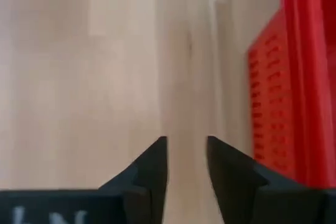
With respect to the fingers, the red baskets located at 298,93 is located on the right.
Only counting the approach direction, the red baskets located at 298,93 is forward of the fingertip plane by 3.1cm.
